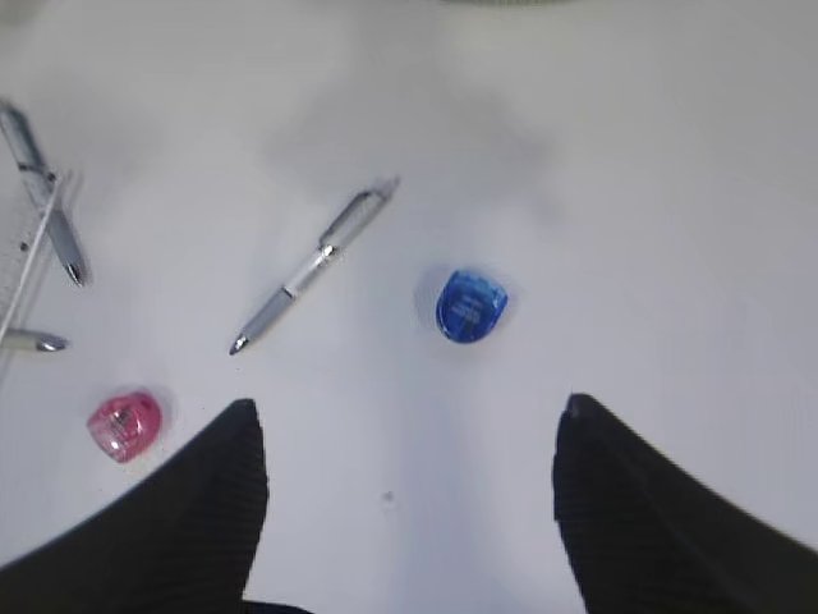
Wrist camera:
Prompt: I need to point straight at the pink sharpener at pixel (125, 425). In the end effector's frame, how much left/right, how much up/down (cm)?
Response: left by 16.9cm; down by 16.9cm

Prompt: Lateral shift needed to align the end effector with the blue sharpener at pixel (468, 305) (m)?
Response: right by 0.040m

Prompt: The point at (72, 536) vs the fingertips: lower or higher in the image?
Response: lower

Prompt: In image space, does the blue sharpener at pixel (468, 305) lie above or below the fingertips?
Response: above

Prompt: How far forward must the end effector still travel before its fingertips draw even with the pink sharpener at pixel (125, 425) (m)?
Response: ~0.225m

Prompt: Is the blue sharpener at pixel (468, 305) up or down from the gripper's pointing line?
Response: down

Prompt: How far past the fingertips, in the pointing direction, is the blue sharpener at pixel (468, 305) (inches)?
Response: ~8.6in

